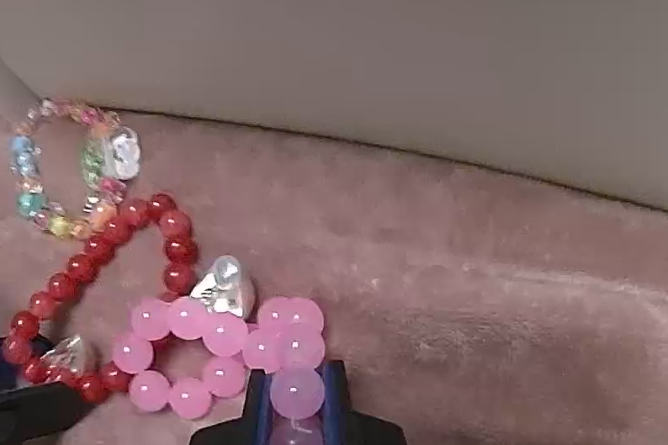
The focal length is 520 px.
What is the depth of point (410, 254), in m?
0.131
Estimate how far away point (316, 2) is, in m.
0.104
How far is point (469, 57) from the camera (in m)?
0.101
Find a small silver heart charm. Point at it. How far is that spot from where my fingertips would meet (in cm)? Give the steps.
Where the fingertips would meet: pixel (301, 391), depth ≈ 12.9 cm
Small silver heart charm: pixel (225, 287), depth ≈ 14.0 cm
Ahead = object depth - fingertip depth = 14.0 - 12.9 = 1.1 cm
Right of the fingertips ≈ -2.1 cm
Down from the fingertips ≈ -2.6 cm
Straight-line distance = sqrt(ahead^2 + right^2 + down^2) = sqrt(1.1^2 + (-2.1)^2 + (-2.6)^2) = 3.5 cm
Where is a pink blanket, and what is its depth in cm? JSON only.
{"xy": [633, 401], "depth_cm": 9.4}
